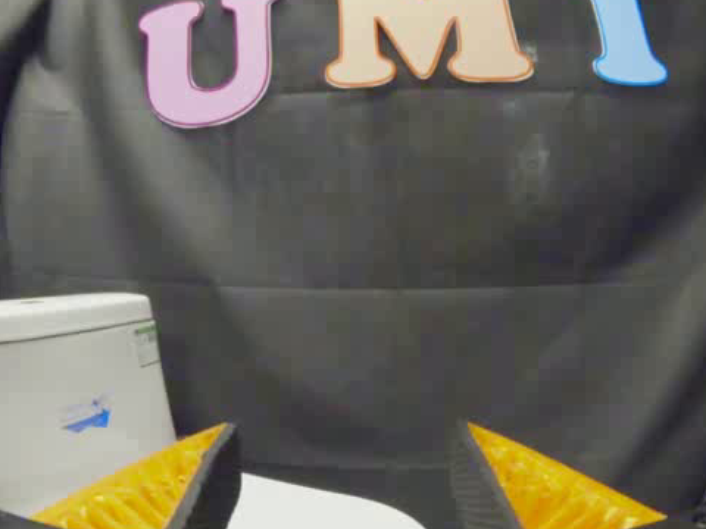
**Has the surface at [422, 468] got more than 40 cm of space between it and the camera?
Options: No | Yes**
Yes

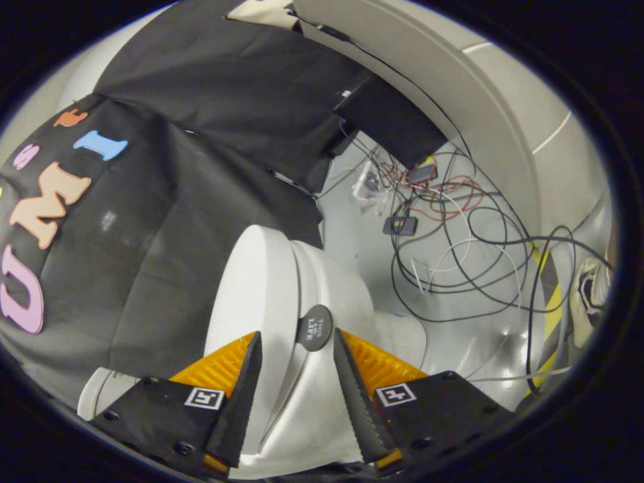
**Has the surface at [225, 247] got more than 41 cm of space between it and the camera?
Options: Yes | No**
Yes

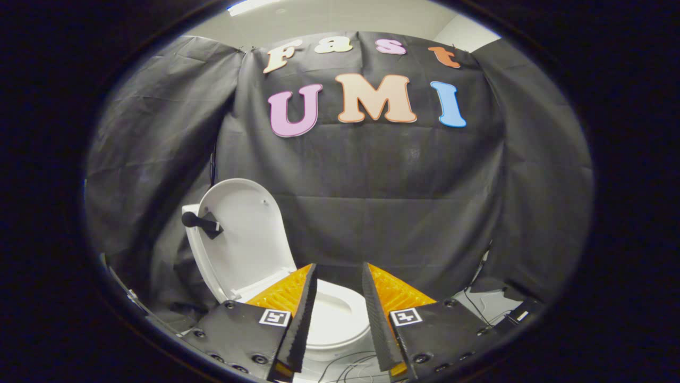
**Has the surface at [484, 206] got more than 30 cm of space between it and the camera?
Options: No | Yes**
Yes

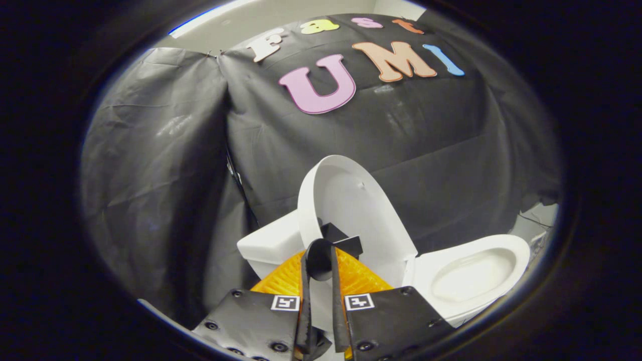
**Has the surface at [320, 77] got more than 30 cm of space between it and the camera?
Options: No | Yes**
Yes

